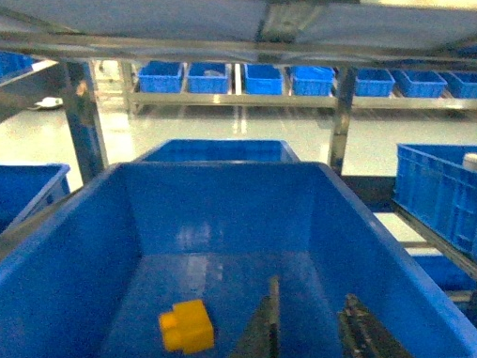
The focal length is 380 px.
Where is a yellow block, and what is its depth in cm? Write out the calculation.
Location: (187, 327)
Edge pixels: (181, 303), (192, 353)
Size in the image = sqrt((192 - 181)**2 + (353 - 303)**2) = 51 px
Physical size ~ 6.6 cm
Distance = focal length * physical size / size in the image = 380 * 6.6 / 51 = 49.2 cm
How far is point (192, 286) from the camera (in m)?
0.592
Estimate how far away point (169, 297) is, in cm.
56.6
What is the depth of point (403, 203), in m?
1.036
